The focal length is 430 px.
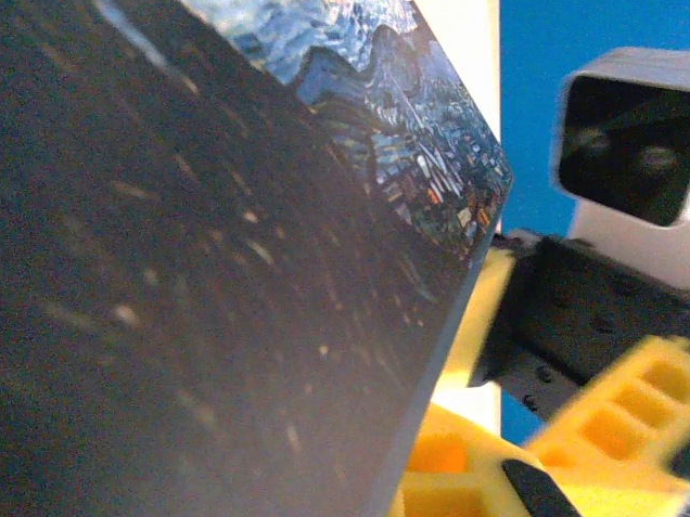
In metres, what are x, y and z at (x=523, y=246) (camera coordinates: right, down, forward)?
(0.066, -0.004, 0.158)

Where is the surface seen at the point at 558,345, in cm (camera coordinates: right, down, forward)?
(7.9, 3.2, 15.7)

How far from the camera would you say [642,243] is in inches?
6.12

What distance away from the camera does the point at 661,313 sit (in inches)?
5.00

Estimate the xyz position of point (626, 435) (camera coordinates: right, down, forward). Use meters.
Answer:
(0.063, 0.040, 0.095)

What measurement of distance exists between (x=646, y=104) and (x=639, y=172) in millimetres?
20

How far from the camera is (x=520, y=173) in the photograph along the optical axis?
59.4 cm

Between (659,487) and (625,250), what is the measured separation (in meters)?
0.10

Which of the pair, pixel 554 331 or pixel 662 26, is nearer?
pixel 554 331

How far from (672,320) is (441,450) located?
9.7 centimetres

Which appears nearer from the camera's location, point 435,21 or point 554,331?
point 554,331

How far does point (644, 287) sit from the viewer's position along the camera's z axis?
0.427 feet

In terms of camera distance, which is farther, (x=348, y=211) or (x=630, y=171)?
(x=630, y=171)

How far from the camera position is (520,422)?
0.81 metres

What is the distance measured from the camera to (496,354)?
0.17 m

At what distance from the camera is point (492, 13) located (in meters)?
0.55

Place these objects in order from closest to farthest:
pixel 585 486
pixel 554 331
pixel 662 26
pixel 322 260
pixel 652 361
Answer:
1. pixel 322 260
2. pixel 585 486
3. pixel 652 361
4. pixel 554 331
5. pixel 662 26

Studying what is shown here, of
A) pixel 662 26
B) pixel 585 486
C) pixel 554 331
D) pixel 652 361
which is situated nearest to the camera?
pixel 585 486

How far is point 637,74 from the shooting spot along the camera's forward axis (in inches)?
4.46

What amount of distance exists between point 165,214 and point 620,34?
0.65 m

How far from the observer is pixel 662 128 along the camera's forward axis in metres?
0.11

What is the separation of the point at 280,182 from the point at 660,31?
2.110ft

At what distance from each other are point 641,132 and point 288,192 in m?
0.11
